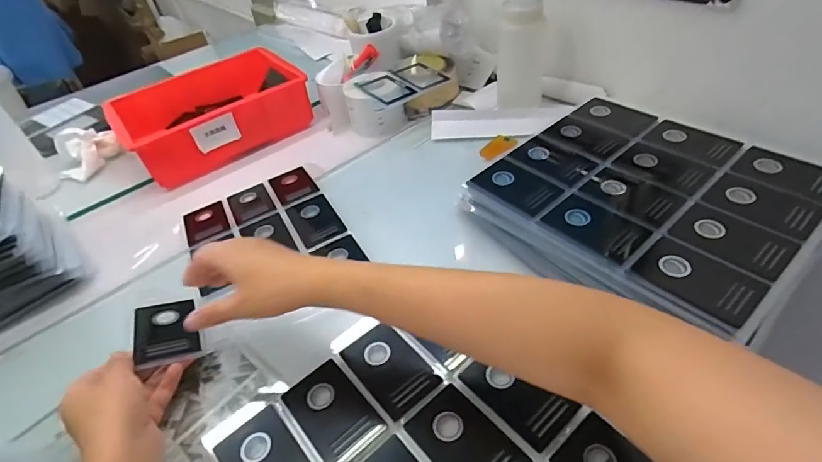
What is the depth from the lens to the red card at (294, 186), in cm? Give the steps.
Opposite edges: (275, 193), (311, 177)
Actual span parallel to the image plane: about 5.8 cm
Apparent span = sqrt((311 - 275)^2 + (193 - 177)^2) = 39 px
Focal length: about 450 px
Depth = focal length * actual span / apparent span = 450 * 5.8 / 39 = 66.9 cm
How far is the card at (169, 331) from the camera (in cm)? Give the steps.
Opposite edges: (132, 349), (201, 338)
Actual span parallel to the image plane: about 7.1 cm
Apparent span = sqrt((201 - 132)^2 + (349 - 338)^2) = 70 px
Depth = focal length * actual span / apparent span = 450 * 7.1 / 70 = 45.6 cm
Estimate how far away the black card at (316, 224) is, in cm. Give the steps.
Opposite edges: (296, 230), (335, 211)
Actual span parallel to the image plane: about 5.8 cm
Apparent span = sqrt((335 - 296)^2 + (230 - 211)^2) = 43 px
Depth = focal length * actual span / apparent span = 450 * 5.8 / 43 = 60.7 cm
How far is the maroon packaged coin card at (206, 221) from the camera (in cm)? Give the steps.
Opposite edges: (185, 231), (227, 216)
Actual span parallel to the image plane: about 6.1 cm
Apparent span = sqrt((227 - 185)^2 + (231 - 216)^2) = 45 px
Depth = focal length * actual span / apparent span = 450 * 6.1 / 45 = 61.0 cm
